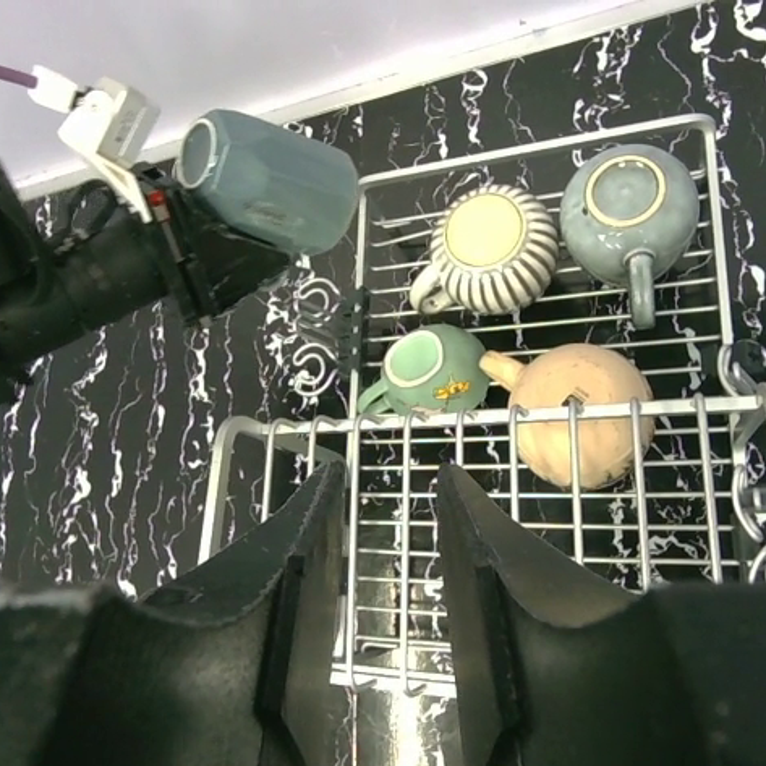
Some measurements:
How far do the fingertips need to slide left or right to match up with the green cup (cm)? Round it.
Approximately 3 cm to the right.

